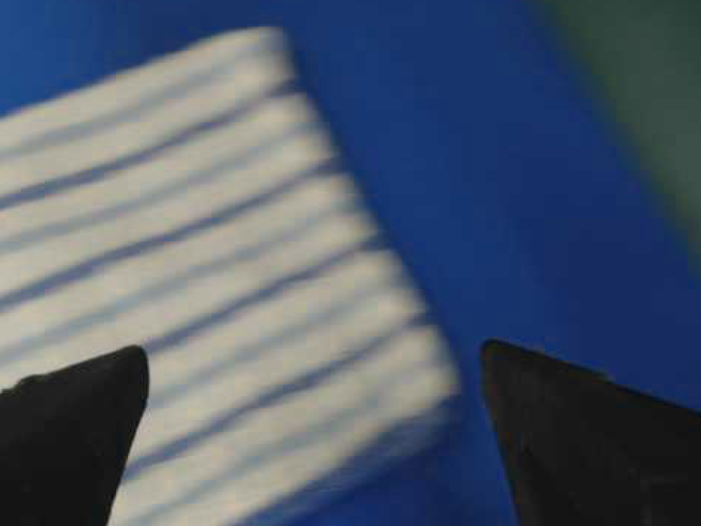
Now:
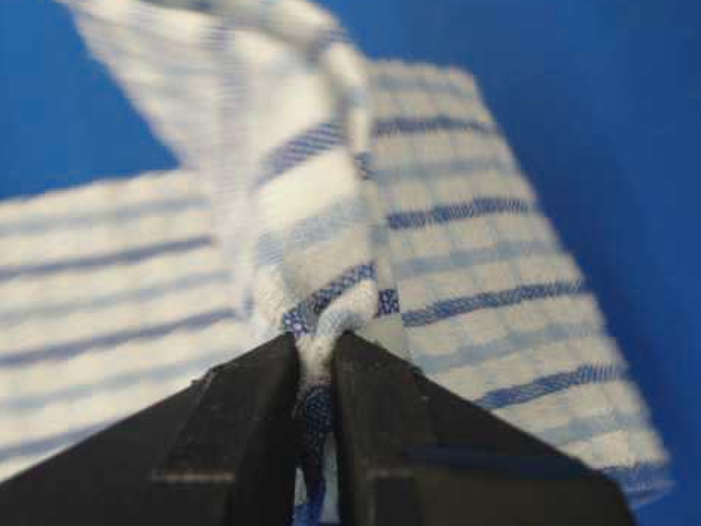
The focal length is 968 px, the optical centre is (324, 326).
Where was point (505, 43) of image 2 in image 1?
out of view
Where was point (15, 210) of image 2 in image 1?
out of view
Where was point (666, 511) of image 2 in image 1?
out of view
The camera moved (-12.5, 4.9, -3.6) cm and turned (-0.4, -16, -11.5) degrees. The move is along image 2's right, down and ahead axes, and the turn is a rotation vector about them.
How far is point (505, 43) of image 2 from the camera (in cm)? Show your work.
Same point in image 1: out of view, so can't triangulate
Depth ≈ 33.6 cm
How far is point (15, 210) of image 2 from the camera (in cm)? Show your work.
Same point in image 1: out of view, so can't triangulate
Depth ≈ 31.7 cm
